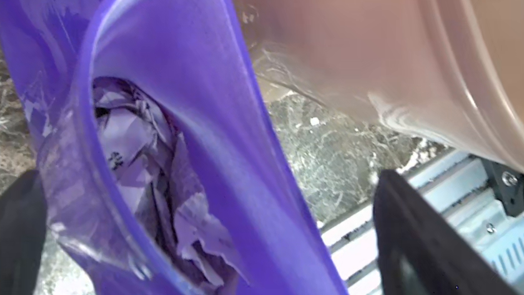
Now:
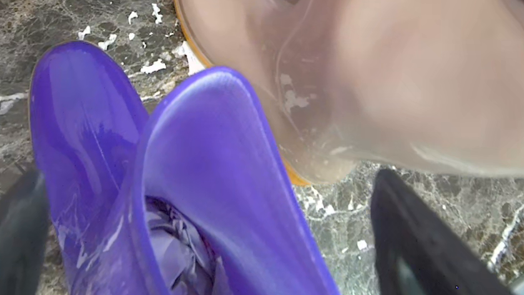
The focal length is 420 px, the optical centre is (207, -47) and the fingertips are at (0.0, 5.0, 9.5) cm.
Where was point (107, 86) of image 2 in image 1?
out of view
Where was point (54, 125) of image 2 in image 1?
[17, 6]
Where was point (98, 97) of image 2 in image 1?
out of view
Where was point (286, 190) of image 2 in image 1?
[250, 85]
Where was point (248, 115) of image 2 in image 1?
[215, 7]
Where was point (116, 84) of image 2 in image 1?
out of view
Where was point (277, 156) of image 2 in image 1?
[243, 50]
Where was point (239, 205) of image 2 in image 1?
[201, 94]
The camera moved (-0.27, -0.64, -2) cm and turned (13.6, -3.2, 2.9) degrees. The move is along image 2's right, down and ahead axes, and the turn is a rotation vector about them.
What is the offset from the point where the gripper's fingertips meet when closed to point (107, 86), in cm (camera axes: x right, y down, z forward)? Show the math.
In image 1: out of view, so can't triangulate
Depth by eye ≈ 33.2 cm
Right of the camera ≈ -7.9 cm
Down from the camera ≈ 9.8 cm
From the fingertips = (right, down, depth) - fingertips = (-7.9, 9.8, 33.2) - (0.0, 5.0, 9.5) = (-7.9, 4.8, 23.7) cm
Would the fingertips close on that exact spot? no
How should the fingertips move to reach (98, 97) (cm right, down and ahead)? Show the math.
In image 1: out of view, so can't triangulate
Depth by eye ≈ 32.3 cm
Right of the camera ≈ -8.3 cm
Down from the camera ≈ 10.3 cm
From the fingertips = (right, down, depth) - fingertips = (-8.3, 10.3, 32.3) - (0.0, 5.0, 9.5) = (-8.3, 5.3, 22.8) cm
Would the fingertips close on that exact spot? no
